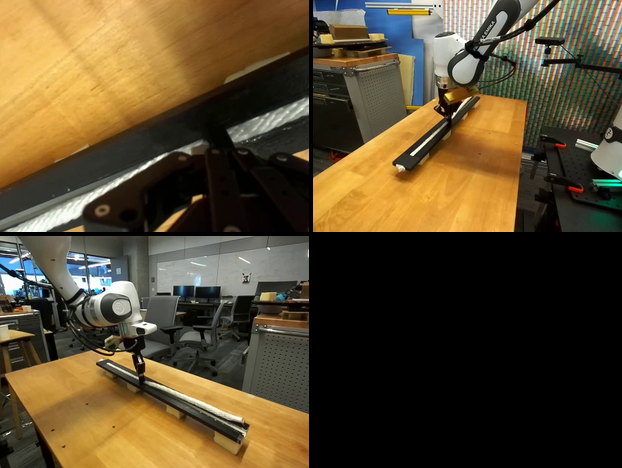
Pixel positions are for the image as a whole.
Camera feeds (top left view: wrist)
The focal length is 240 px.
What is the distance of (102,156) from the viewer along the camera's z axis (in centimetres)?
19.1

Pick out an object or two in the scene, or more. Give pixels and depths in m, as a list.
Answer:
- long black bar (95, 167): 0.197 m

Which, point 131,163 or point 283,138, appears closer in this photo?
point 283,138

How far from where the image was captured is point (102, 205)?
8.9 cm

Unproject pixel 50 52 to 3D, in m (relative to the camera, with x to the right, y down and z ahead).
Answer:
(-0.093, -0.057, 0.220)

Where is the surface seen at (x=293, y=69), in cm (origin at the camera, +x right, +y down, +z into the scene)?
(8.2, -2.8, 13.4)

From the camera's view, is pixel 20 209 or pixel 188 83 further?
pixel 20 209

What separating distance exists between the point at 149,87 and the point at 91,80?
0.055 meters

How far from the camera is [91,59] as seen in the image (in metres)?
0.216

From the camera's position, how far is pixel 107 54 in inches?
8.29

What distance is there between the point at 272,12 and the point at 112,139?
156 millimetres

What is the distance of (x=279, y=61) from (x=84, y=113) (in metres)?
0.183

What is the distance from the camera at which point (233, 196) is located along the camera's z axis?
3.30 inches

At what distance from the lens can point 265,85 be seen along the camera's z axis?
14.1cm

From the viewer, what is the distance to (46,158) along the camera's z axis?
28.3 centimetres

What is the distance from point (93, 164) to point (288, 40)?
183mm

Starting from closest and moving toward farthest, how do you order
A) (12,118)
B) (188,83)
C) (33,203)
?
(188,83) → (33,203) → (12,118)

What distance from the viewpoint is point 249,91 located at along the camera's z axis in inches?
5.70
